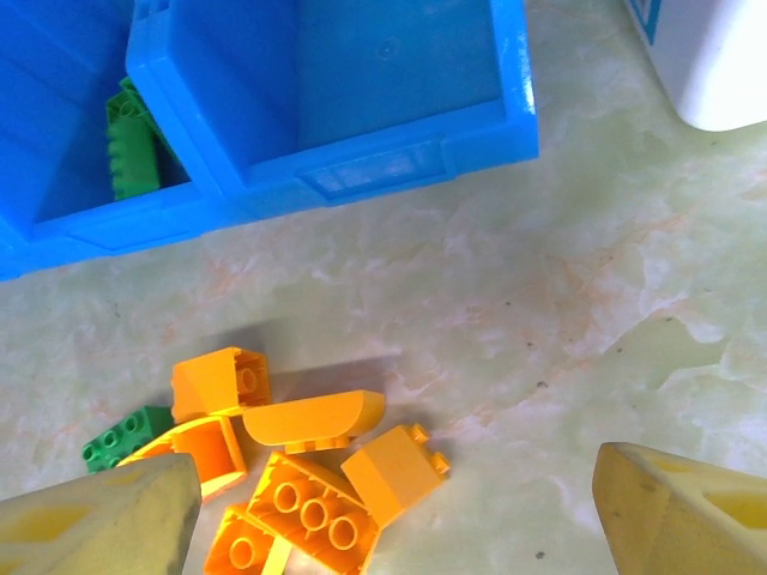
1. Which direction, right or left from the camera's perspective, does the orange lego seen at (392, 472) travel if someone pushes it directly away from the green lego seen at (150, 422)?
right
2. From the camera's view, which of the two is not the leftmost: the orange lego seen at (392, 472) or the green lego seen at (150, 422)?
the orange lego
